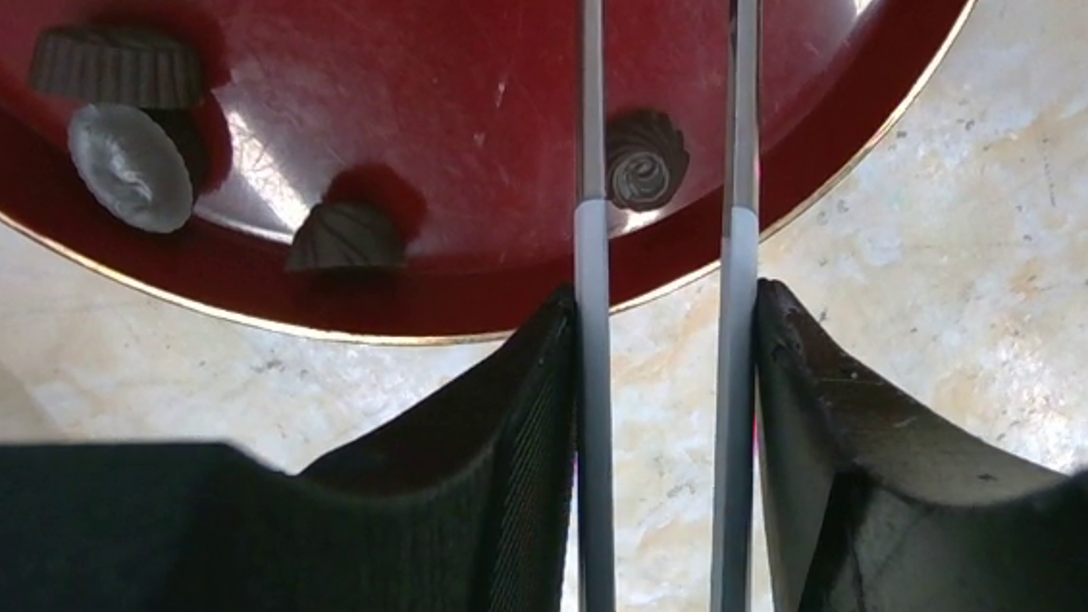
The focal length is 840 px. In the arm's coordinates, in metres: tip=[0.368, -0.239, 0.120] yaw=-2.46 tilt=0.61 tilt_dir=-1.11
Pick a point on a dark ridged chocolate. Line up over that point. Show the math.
Dark ridged chocolate: pixel (114, 64)
Going straight down, the gripper lands at: (625, 184)
Offset right in the image ≈ -0.120 m
Offset up in the image ≈ 0.037 m
Image right, in the arm's axes = (cos(yaw), sin(yaw)) = (cos(-2.46), sin(-2.46)) = (-0.777, -0.630)
Image up, in the arm's axes = (-sin(yaw), cos(yaw)) = (0.630, -0.777)
Move = offset right × image right + offset up × image up = -0.120 × (-0.777, -0.630) + 0.037 × (0.630, -0.777) = (0.117, 0.047) m
Goal = tip + move = (0.368, -0.239) + (0.117, 0.047) = (0.485, -0.192) m
Distance to move = √(0.117² + 0.047²) = 0.126 m
Lined up before moving (within 0.02 m)? 0.126 ≥ 0.02, so no
